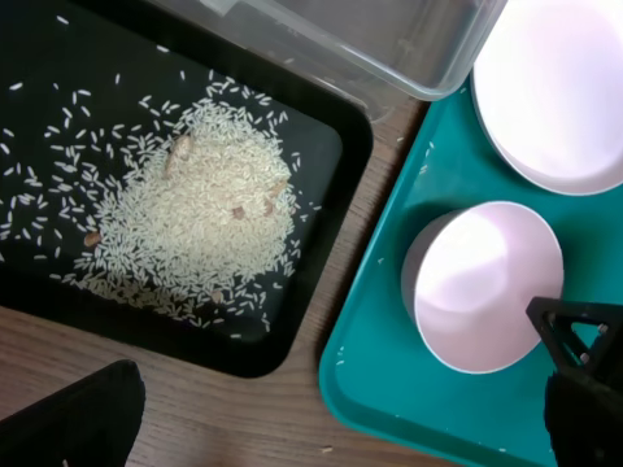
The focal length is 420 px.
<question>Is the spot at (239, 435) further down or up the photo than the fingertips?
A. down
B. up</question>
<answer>A</answer>
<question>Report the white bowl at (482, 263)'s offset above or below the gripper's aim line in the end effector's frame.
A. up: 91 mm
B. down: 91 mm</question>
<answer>B</answer>
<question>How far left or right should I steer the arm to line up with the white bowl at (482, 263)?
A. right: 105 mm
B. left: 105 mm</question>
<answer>A</answer>
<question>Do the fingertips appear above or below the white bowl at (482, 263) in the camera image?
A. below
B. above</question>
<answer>A</answer>
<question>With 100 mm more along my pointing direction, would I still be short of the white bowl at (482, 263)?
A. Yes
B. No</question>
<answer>A</answer>
